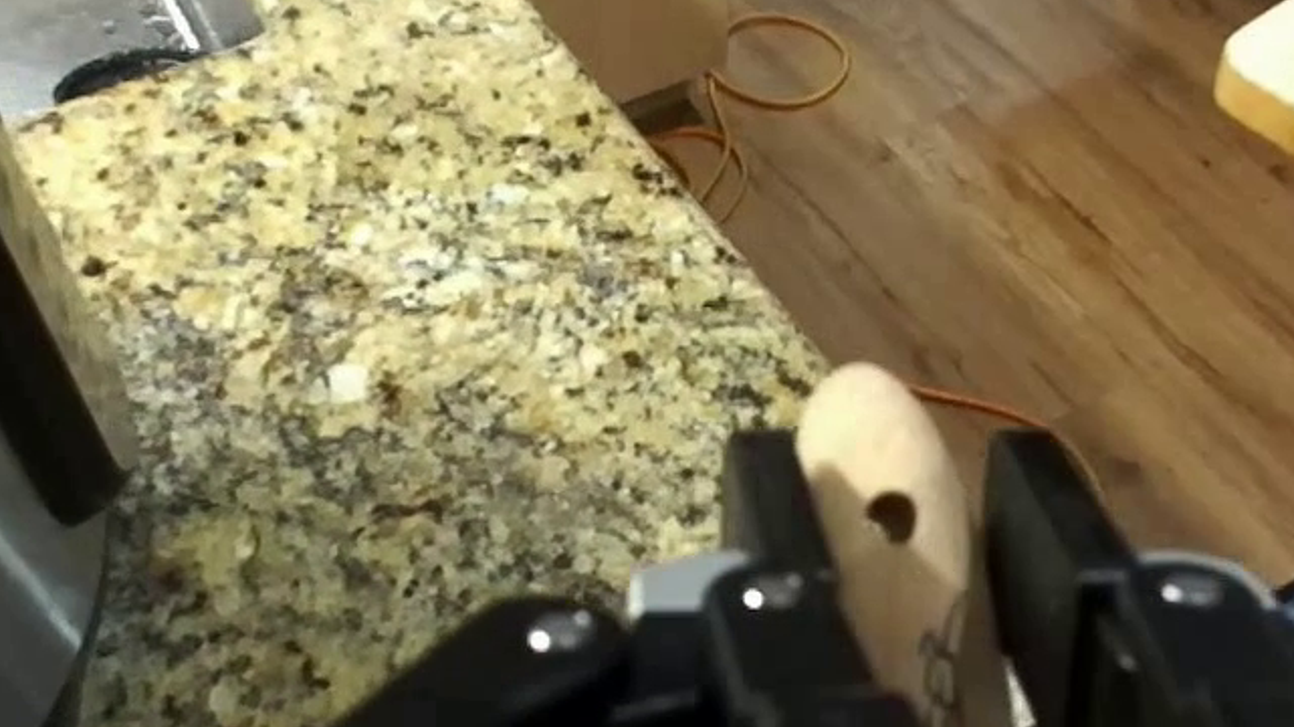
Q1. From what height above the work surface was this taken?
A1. It's 12.9 in up.

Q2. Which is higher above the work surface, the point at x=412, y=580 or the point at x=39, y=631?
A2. The point at x=39, y=631 is higher.

